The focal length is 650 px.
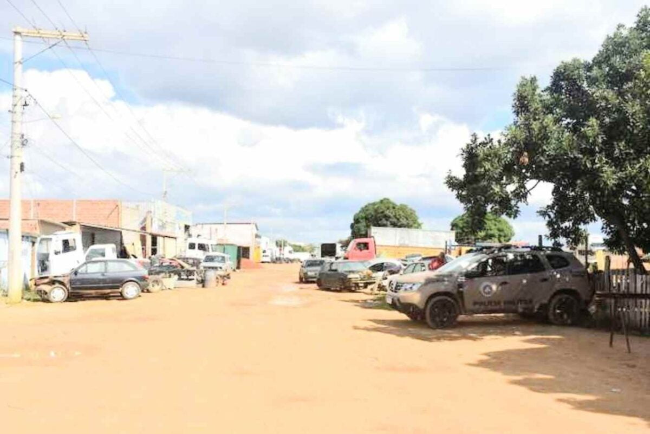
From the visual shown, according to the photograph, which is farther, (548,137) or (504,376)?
(548,137)

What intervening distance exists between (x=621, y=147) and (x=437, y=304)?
5151 millimetres

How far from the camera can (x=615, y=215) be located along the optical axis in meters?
15.4

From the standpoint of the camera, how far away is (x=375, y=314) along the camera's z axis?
18.1m

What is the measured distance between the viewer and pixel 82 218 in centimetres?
5200

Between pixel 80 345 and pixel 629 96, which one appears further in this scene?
pixel 629 96

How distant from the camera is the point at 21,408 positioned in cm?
678

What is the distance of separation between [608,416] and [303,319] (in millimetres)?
10020

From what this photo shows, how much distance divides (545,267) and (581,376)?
620cm

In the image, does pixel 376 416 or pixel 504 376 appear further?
pixel 504 376

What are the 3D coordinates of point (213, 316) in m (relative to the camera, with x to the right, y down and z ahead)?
(-2.93, 2.60, 17.12)

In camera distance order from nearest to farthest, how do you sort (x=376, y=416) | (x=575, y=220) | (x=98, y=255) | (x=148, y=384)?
(x=376, y=416), (x=148, y=384), (x=575, y=220), (x=98, y=255)

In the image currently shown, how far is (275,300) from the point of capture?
23.5m

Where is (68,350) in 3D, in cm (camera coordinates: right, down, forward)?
(-430, 224, 1095)

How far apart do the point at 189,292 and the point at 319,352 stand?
60.6ft

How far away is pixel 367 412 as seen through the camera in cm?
678

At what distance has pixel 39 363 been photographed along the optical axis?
31.7 ft

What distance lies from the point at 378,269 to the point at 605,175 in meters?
17.7

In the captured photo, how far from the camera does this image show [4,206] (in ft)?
171

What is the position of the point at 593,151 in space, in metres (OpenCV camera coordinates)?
(5.85, -1.41, 14.19)

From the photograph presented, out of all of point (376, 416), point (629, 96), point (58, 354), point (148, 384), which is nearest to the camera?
point (376, 416)

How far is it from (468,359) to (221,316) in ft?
27.3

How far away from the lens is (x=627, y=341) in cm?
1128
